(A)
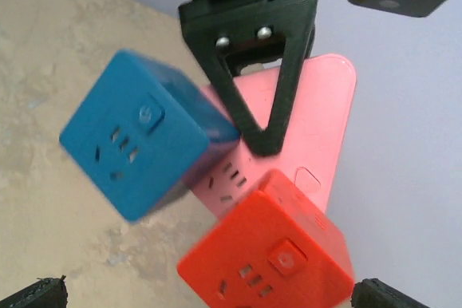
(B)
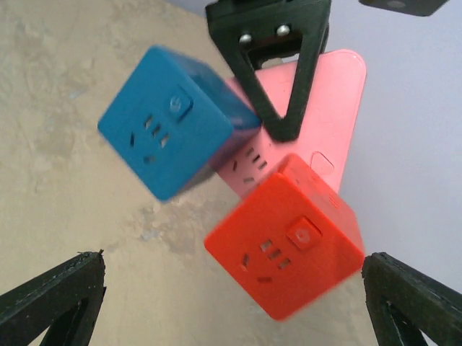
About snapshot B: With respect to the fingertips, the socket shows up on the right side of the frame.
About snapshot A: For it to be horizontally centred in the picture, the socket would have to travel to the left.
